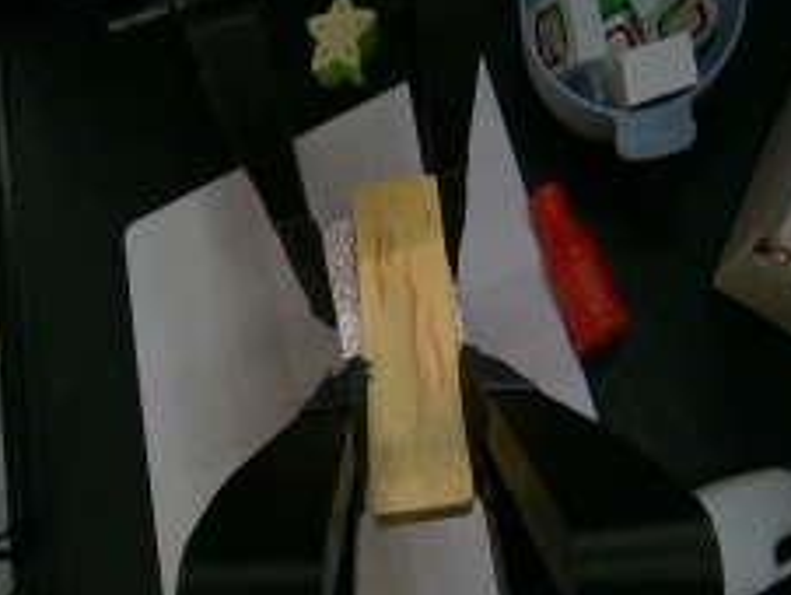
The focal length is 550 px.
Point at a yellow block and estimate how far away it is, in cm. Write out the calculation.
Position in the image: (414, 407)
Endpoints: (365, 350), (456, 346)
Size in the image = √((456 - 365)² + (350 - 346)²) = 91 px
Real size ≈ 2.3 cm
Depth = focal length · real size / size in the image = 550 · 2.3 / 91 = 13.9 cm
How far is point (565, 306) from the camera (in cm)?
29.4
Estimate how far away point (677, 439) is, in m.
0.282
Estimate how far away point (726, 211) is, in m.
0.303
